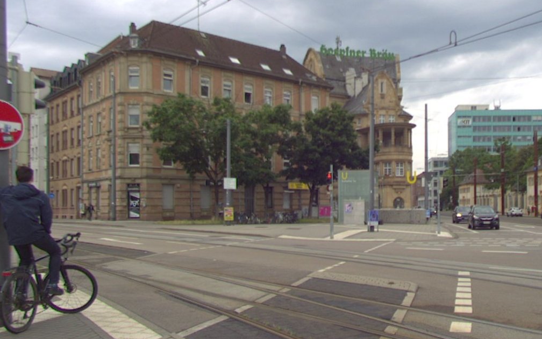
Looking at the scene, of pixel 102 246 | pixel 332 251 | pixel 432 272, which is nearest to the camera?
pixel 432 272

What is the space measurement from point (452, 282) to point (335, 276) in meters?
2.30

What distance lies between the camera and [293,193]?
61.1 meters

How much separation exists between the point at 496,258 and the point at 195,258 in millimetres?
8542

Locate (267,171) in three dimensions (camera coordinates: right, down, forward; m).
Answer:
(-0.22, 0.18, 49.16)

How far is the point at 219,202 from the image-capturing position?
5557 centimetres

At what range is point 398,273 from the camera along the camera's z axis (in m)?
11.3

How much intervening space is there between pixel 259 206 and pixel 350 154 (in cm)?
1163

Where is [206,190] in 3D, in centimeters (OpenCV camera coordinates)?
(-639, 209, 5512)

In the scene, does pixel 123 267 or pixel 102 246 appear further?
pixel 102 246

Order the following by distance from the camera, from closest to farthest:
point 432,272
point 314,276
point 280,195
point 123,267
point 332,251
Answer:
point 314,276 < point 432,272 < point 123,267 < point 332,251 < point 280,195

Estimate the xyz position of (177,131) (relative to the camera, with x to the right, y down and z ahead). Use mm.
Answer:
(-7009, -2805, 42517)

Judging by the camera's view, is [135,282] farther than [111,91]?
No

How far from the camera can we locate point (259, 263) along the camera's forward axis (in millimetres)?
13679

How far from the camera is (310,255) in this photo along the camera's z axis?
16.4 metres

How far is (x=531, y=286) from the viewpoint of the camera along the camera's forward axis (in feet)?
30.1

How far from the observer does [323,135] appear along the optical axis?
50.7m

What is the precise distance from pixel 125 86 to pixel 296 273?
144ft

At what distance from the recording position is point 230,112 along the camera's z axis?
47.8m

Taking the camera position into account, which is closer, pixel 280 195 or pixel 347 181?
pixel 347 181

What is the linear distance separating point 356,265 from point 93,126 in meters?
49.2

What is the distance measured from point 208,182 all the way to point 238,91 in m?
10.2

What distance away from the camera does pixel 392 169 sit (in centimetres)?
6936
